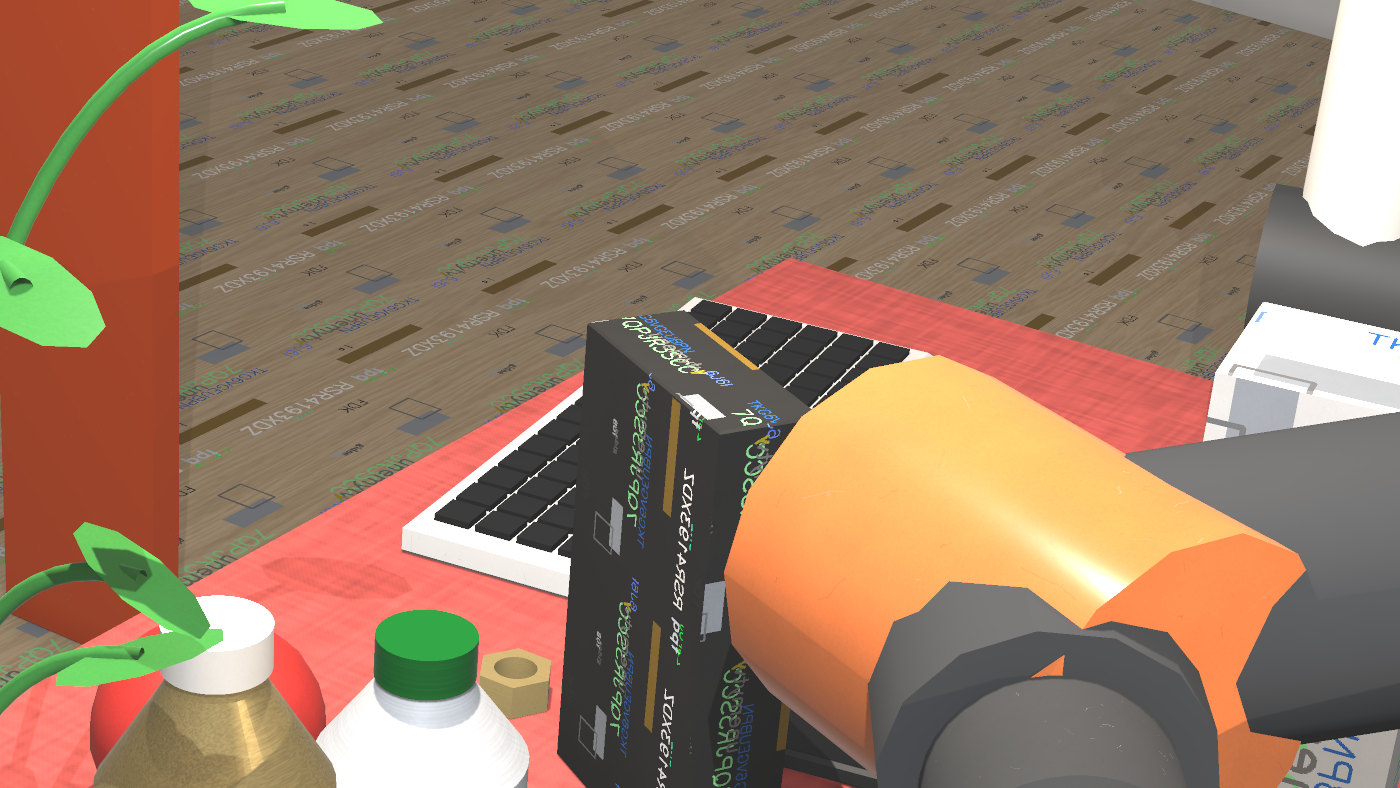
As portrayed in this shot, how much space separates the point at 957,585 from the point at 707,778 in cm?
24.8

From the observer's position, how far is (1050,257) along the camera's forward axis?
11.480 feet

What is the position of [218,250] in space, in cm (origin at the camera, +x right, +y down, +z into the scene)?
(-60.8, -18.1, 327.2)

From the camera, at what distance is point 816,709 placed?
676mm

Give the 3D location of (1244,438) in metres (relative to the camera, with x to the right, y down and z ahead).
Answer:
(0.142, 0.012, 0.674)

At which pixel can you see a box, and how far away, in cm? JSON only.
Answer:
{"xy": [666, 561], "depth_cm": 84.3}

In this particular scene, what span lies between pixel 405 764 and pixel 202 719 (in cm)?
7.8

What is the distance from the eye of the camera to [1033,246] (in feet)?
11.590

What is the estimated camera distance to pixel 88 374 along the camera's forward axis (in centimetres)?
224.2

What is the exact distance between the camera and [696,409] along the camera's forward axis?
81.4 cm

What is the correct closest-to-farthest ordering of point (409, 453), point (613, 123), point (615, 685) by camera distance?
point (615, 685) → point (409, 453) → point (613, 123)

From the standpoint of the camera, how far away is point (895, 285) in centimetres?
335.6

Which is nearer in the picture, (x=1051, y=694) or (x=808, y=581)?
(x=1051, y=694)

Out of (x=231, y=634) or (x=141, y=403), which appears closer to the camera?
(x=231, y=634)

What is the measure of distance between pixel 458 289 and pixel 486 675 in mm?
2280

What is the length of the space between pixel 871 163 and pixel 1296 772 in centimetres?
301.0

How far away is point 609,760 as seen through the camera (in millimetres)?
902

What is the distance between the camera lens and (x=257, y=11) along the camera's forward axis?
546 millimetres
